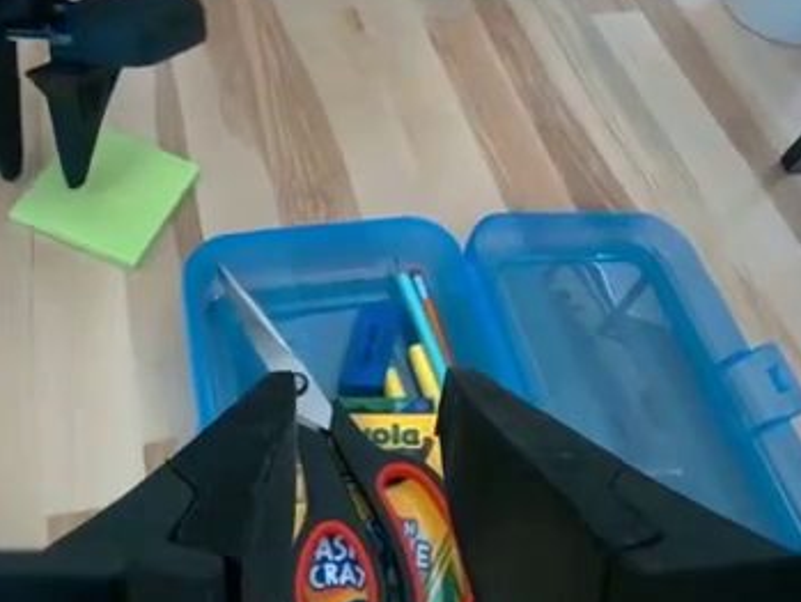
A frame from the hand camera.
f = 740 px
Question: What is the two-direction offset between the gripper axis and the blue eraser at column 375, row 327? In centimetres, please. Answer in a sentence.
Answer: To center the blue eraser at column 375, row 327 on the tool axis, the gripper moves 2.9 centimetres to the right and 10.0 centimetres down.

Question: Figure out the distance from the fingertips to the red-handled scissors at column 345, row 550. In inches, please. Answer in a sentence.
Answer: The separation between the fingertips and the red-handled scissors at column 345, row 550 measures 7.6 inches.

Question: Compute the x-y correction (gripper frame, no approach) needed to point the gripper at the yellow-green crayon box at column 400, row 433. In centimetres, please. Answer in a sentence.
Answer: To center the yellow-green crayon box at column 400, row 433 on the tool axis, the gripper moves 3.4 centimetres to the right and 11.7 centimetres down.

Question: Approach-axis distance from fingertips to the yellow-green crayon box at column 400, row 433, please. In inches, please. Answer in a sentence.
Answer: Along the tool axis, the yellow-green crayon box at column 400, row 433 sits beyond the tool tip by 6.9 inches.

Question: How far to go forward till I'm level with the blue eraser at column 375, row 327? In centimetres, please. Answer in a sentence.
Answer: In the pointing direction, the distance still to close between the jaws and the blue eraser at column 375, row 327 is 24.4 centimetres.

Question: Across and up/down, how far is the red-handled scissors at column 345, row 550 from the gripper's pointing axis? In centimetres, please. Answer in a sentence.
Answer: In the gripper frame, pointing the fingers straight at the red-handled scissors at column 345, row 550 calls for a shift of 0.8 centimetres to the right and 14.1 centimetres down.

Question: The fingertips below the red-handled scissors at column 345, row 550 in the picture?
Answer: No.

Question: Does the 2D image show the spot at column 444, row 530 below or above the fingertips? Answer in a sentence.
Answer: In the 2D image, the spot at column 444, row 530 is below the fingertips.

